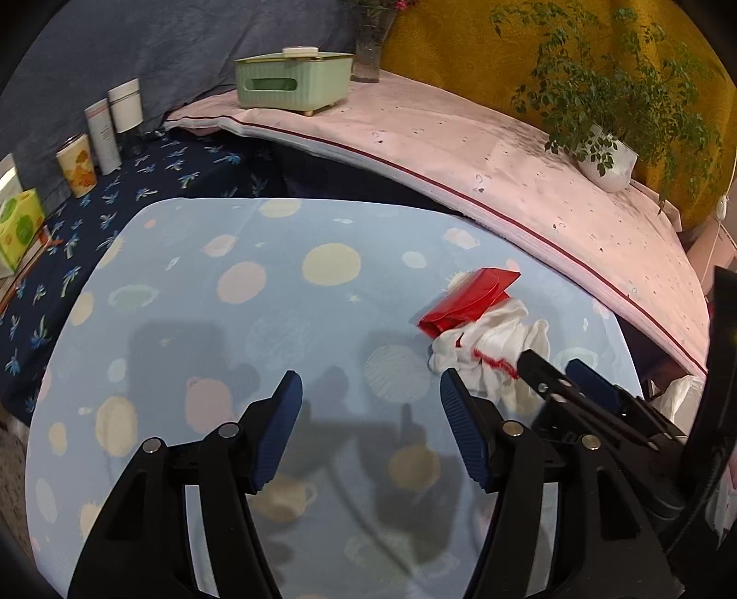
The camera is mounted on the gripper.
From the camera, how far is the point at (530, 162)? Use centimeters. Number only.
42.8
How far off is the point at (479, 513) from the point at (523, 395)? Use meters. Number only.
0.101
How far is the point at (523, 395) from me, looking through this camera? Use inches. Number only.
7.7
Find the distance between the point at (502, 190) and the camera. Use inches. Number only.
11.9
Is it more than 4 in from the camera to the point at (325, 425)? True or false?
true
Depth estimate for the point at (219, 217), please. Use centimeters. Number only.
28.8
